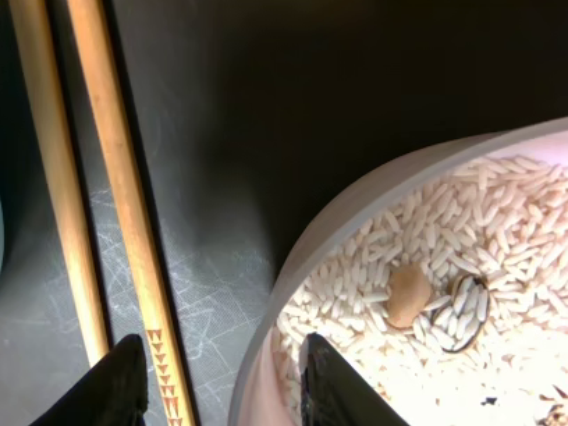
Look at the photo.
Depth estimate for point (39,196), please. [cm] 11.1 centimetres
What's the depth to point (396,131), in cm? 11.5 centimetres
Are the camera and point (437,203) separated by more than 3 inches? yes
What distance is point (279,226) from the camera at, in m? 0.120 metres
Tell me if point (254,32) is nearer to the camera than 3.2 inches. no
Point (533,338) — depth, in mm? 121 millimetres
